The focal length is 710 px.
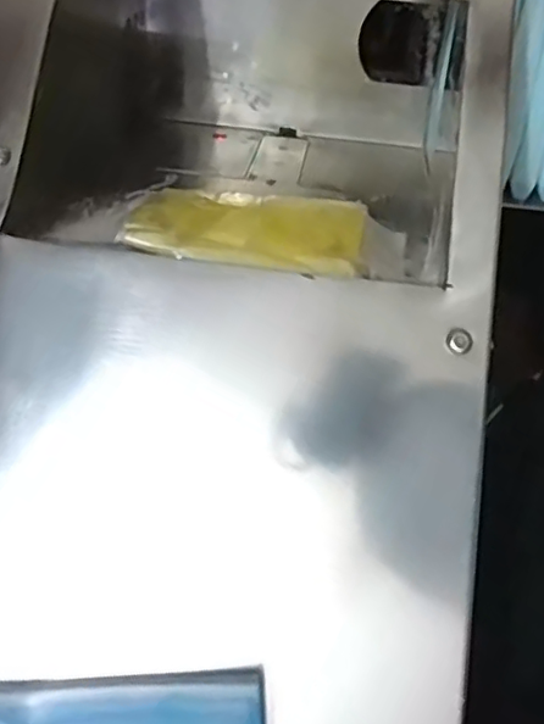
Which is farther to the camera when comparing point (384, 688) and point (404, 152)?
point (384, 688)

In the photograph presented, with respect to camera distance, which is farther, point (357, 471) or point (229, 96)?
point (357, 471)

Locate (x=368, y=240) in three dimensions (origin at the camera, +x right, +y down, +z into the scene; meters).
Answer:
(0.043, -0.054, 0.307)

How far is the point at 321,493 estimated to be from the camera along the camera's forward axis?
1.702 ft

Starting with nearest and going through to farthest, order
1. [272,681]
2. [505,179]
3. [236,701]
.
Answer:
[236,701], [505,179], [272,681]

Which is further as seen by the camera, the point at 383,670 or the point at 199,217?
the point at 383,670

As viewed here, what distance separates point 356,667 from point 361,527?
87mm

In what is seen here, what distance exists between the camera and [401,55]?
414 mm

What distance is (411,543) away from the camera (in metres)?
0.526

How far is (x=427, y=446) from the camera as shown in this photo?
0.533 meters

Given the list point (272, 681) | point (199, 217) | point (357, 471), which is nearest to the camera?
point (199, 217)

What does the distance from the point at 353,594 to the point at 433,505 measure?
0.085 metres

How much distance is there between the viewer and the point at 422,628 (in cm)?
50.8

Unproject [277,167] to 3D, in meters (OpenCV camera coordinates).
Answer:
(0.003, -0.112, 0.393)

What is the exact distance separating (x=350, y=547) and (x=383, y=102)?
0.305 meters

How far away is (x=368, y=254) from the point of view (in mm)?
297

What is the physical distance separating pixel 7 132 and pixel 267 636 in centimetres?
34.0

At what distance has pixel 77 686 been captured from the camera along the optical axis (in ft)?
0.854

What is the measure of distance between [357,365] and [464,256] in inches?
10.48

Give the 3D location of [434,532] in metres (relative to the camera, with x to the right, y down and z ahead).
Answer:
(0.119, 0.120, 0.526)

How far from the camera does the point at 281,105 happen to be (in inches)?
17.11

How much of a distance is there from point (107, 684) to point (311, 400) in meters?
0.288

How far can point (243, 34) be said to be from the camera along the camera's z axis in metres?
0.413
